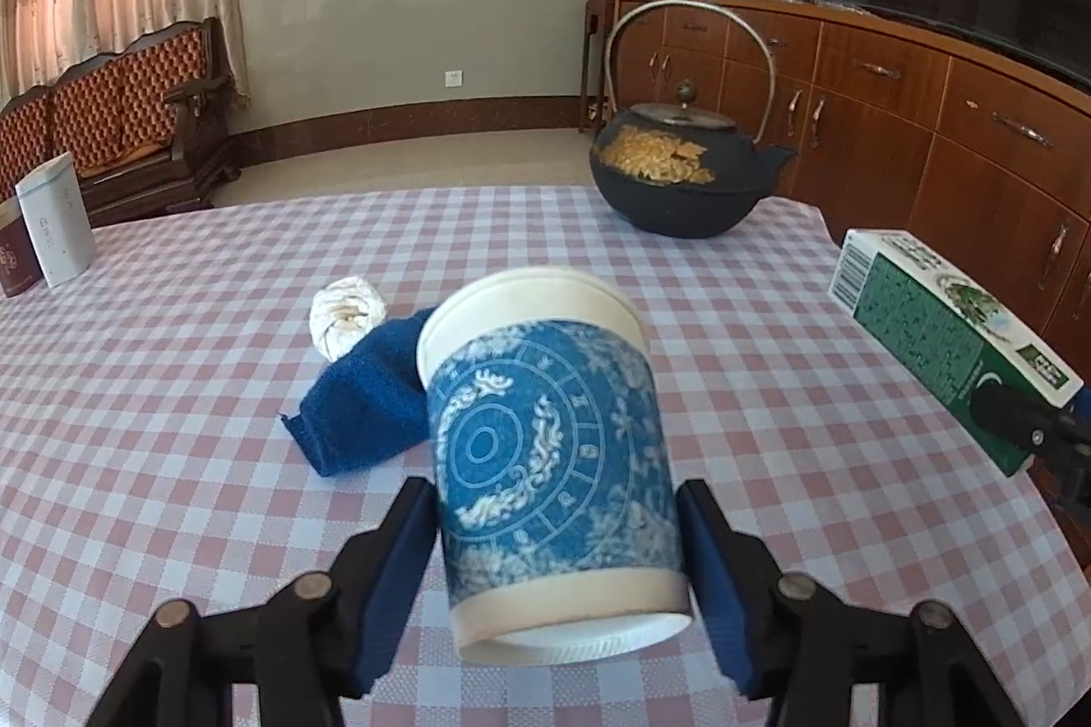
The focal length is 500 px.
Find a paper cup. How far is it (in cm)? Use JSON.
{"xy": [546, 429], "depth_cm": 10.0}
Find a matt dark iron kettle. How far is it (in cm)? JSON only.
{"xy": [678, 169], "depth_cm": 33.1}
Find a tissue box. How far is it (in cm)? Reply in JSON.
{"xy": [916, 302], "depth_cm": 16.7}
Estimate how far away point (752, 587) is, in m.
0.07
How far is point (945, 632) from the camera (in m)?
0.05
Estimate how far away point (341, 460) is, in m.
0.19
